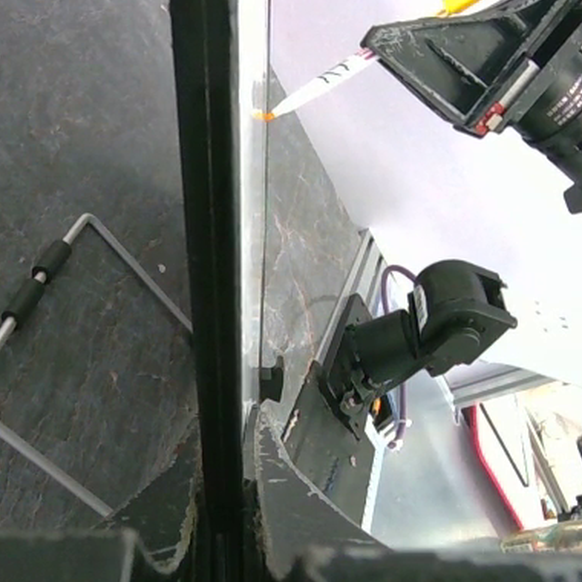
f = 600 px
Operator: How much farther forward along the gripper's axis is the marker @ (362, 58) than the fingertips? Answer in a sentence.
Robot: Only counting the approach direction, the marker @ (362, 58) is forward of the fingertip plane by 11.8 inches.
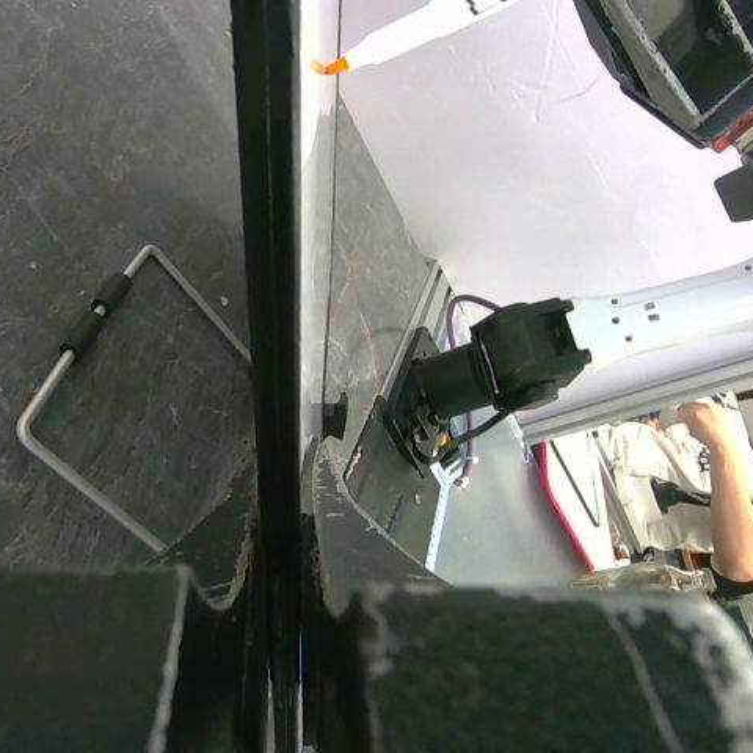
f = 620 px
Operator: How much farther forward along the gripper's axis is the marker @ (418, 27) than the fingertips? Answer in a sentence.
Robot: Only counting the approach direction, the marker @ (418, 27) is forward of the fingertip plane by 4.2 inches.
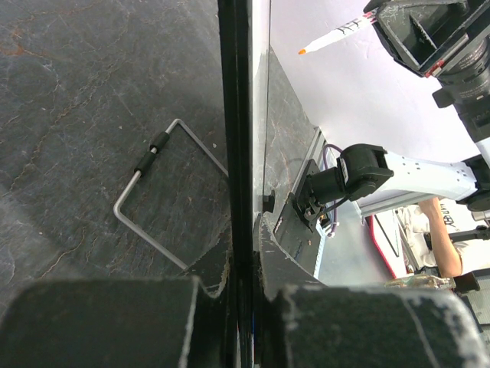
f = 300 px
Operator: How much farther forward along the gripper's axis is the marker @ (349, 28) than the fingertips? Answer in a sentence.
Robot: Only counting the approach direction, the marker @ (349, 28) is forward of the fingertip plane by 7.9 inches.
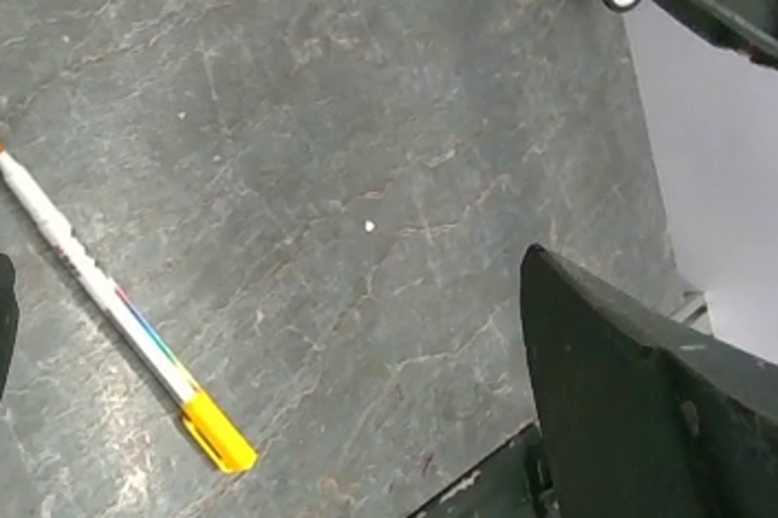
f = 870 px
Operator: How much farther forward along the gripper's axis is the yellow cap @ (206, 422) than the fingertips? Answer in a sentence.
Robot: Only counting the approach direction, the yellow cap @ (206, 422) is forward of the fingertip plane by 2.4 inches.
